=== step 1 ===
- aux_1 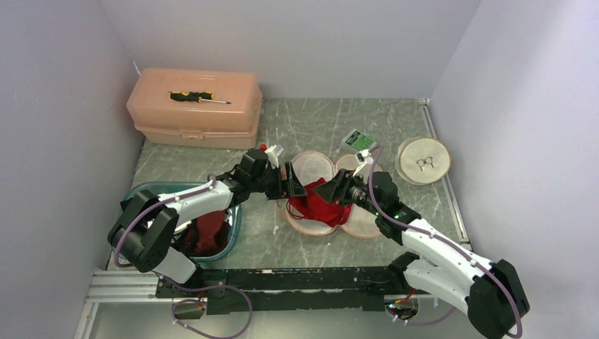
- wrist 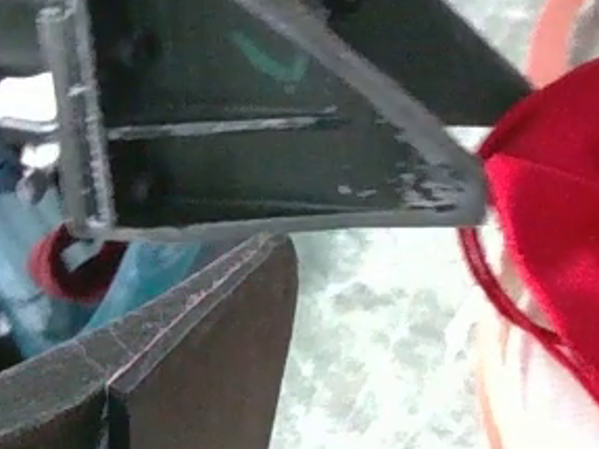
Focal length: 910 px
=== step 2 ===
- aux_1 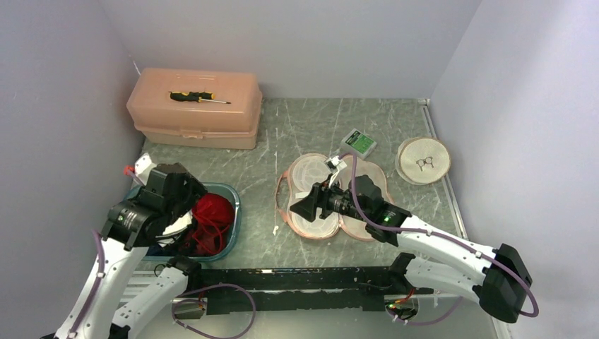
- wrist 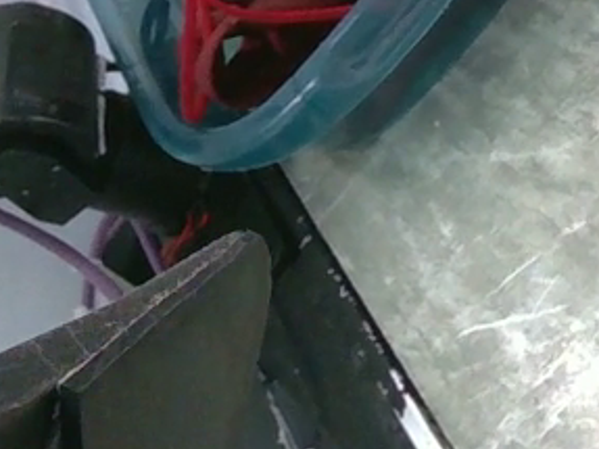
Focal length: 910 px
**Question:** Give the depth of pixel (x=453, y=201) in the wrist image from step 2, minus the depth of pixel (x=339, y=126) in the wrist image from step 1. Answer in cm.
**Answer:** 19.9 cm.

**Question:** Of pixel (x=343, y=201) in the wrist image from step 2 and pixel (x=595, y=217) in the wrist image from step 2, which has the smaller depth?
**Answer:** Pixel (x=595, y=217) in the wrist image from step 2.

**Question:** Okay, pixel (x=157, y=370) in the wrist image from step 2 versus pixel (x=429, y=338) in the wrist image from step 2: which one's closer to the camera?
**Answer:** Pixel (x=157, y=370) in the wrist image from step 2.

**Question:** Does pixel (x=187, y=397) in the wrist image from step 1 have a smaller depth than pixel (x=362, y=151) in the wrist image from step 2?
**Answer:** Yes.

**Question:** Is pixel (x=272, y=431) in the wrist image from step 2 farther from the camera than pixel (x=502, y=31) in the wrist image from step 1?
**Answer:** Yes.

